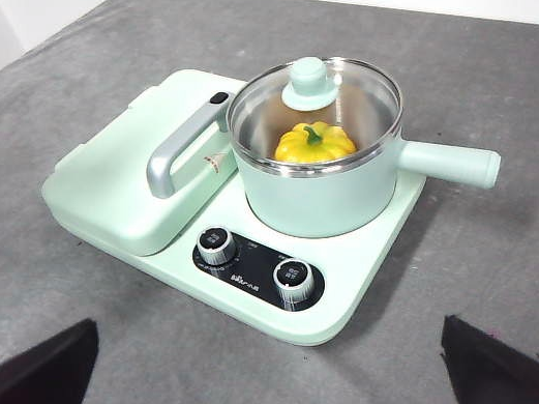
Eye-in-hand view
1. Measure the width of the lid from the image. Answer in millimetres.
The width of the lid is 104 mm.
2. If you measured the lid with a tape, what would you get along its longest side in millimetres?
Measured along its longest side, the lid is about 153 mm.
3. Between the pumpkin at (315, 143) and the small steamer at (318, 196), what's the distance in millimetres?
The pumpkin and the small steamer are 72 mm apart.
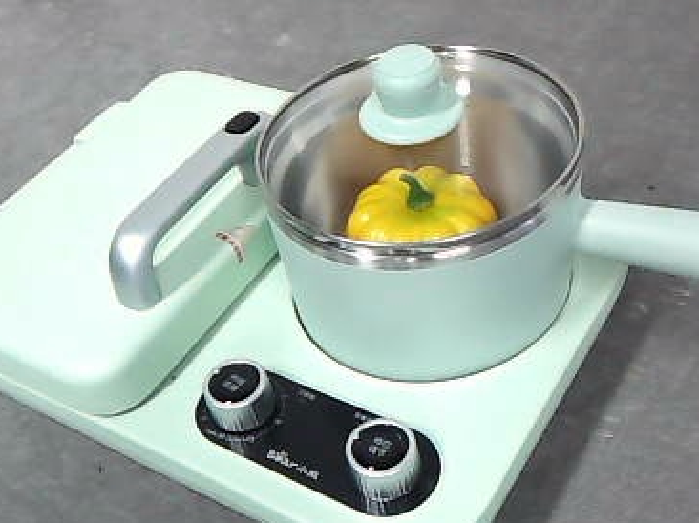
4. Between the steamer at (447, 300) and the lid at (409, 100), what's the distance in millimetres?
The steamer and the lid are 92 mm apart.
